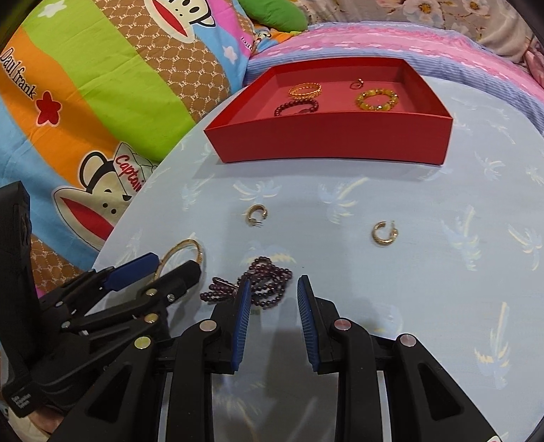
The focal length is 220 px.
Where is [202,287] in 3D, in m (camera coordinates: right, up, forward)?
(-0.055, -0.052, 0.161)

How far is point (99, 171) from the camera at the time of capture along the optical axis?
0.281 m

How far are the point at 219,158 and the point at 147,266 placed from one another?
0.158 m

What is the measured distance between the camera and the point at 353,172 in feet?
0.598

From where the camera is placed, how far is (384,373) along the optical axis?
6.2 cm

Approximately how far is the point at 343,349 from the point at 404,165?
170 mm

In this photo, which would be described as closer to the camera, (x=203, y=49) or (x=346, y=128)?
(x=346, y=128)

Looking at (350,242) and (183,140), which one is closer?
(350,242)

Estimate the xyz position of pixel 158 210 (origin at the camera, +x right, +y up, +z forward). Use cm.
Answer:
(-13.9, 1.4, 24.2)

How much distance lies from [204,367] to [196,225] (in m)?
0.162

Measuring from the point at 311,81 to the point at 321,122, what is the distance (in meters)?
0.245

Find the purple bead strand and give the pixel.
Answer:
[258,278]

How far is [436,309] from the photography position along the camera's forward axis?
0.098 meters

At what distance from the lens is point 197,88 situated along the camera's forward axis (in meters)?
0.366

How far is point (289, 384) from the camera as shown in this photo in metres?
0.102

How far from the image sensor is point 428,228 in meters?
0.130

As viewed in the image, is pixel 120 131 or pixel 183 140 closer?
pixel 120 131

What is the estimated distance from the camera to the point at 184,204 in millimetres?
230
